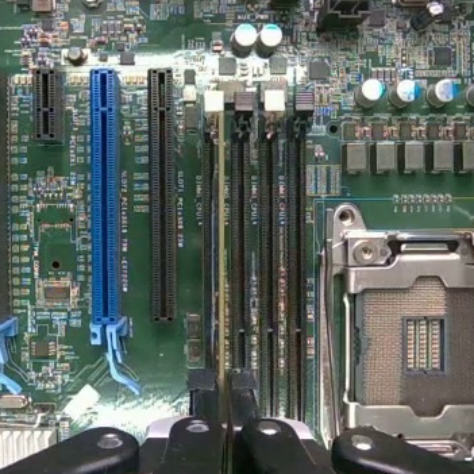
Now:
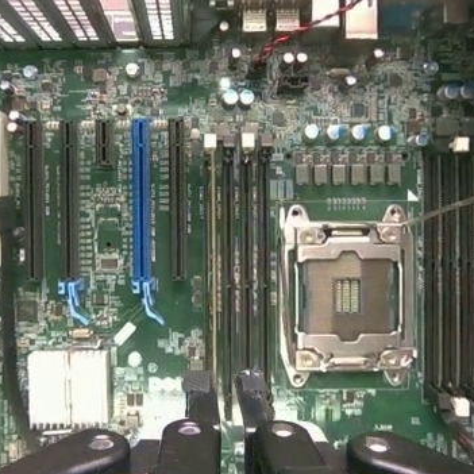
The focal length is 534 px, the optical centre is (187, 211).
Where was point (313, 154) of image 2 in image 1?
[373, 126]
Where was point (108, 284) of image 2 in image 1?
[56, 326]
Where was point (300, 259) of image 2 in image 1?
[352, 289]
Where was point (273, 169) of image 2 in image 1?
[310, 149]
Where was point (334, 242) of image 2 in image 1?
[405, 262]
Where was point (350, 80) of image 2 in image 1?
[434, 8]
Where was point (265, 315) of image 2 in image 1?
[298, 374]
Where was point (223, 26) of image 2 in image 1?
out of view
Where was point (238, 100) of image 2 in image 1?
[257, 40]
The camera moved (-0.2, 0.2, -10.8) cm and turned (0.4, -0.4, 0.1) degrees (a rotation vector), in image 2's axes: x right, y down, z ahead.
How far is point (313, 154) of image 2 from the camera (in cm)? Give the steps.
In image 1: (373, 126)
Lens distortion: small
Corrected for the turn = (373, 126) rotated by (-0.4, 0.4, -0.1) degrees = (377, 129)
Shift in x = 377 - 313 = 64 px
Pixels from centre = 377 - 187 = 190 px
Depth = (focal length × move right - pixels from centre × move ahead) / shift = (534 × (-0.2) - 190 × (-10.8)) / 64 = (-106.8 - (-2052)) / 64 = 1945.2 / 64 = 30.4 cm
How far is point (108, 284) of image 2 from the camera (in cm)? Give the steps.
In image 1: (56, 326)
Lens distortion: small
Corrected for the turn = (56, 326) rotated by (-0.4, 0.4, -0.1) degrees = (60, 330)
Shift in x = 60 - 108 = -48 px
Pixels from centre = 60 - 187 = -127 px
Depth = (focal length × move right - pixels from centre × move ahead) / shift = (534 × (-0.2) - (-127) × (-10.8)) / (-48) = (-106.8 - 1371.6) / (-48) = -1478.4 / (-48) = 30.8 cm
